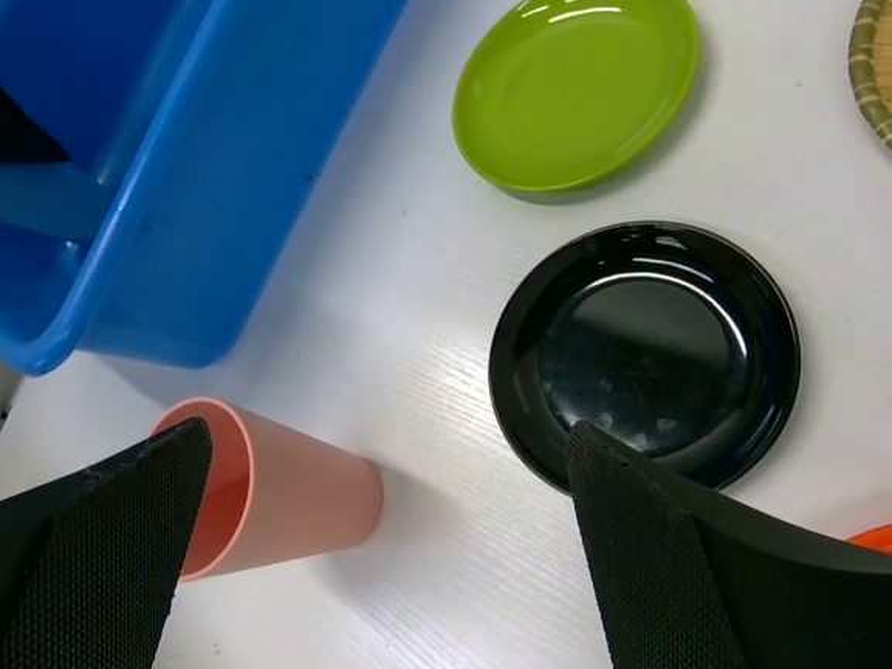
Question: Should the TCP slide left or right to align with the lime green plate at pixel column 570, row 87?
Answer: right

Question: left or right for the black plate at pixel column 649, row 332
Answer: right

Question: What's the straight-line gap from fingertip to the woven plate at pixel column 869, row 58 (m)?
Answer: 0.303 meters

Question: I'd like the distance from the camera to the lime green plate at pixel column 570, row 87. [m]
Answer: 0.377 meters

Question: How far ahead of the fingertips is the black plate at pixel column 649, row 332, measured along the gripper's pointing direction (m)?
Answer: 0.131 meters

